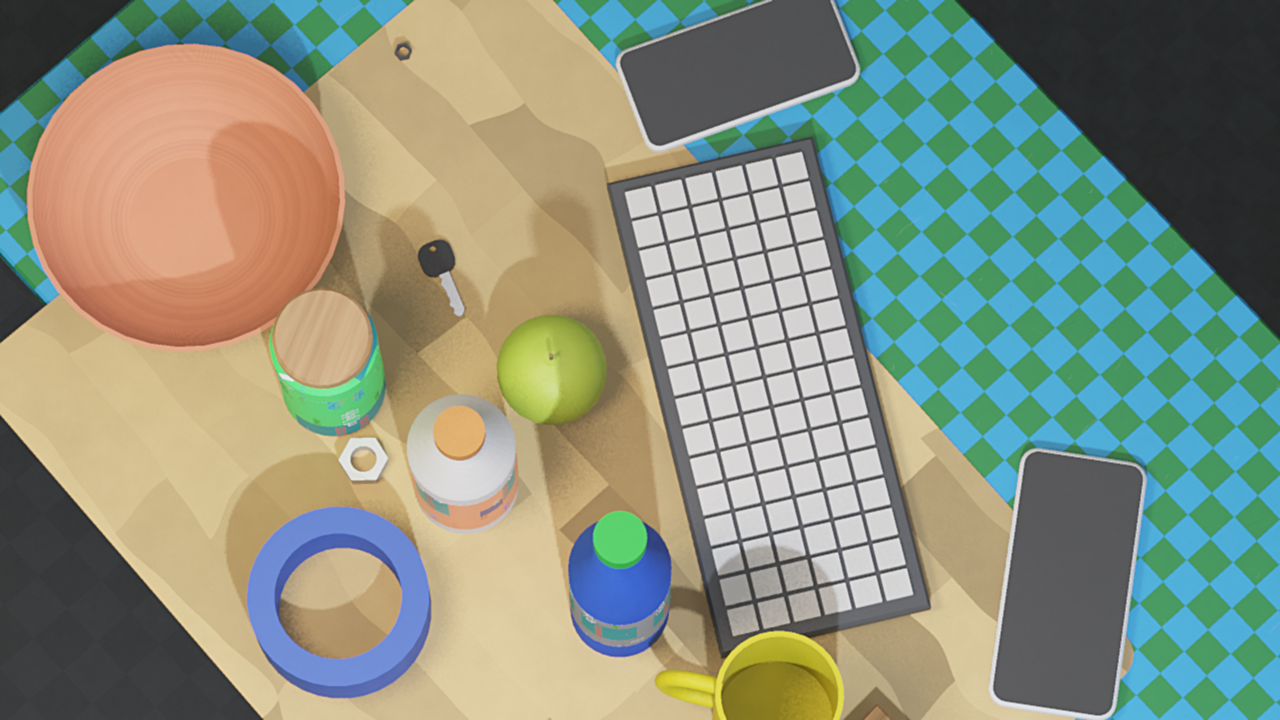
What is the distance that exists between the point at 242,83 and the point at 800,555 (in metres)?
0.446

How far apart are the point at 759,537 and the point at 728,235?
0.188m

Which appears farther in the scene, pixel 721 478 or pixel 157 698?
pixel 157 698

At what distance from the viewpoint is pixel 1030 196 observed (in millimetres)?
3217

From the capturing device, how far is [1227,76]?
407.0 centimetres

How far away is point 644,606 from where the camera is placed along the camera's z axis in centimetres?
301.3

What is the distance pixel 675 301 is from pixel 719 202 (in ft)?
0.223

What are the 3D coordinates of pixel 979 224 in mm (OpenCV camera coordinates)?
(208, -83, 3213)

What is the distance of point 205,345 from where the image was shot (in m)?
3.133

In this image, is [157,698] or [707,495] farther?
[157,698]

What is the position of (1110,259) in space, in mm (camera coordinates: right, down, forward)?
(288, -62, 3208)

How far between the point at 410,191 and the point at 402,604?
270mm

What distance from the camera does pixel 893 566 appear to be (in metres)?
3.148

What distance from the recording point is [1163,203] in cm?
404.7

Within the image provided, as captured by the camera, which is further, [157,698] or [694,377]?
[157,698]

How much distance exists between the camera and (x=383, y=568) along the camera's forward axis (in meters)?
3.163

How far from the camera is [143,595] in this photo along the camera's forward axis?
13.045ft

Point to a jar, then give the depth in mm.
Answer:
[328,362], 3046 mm
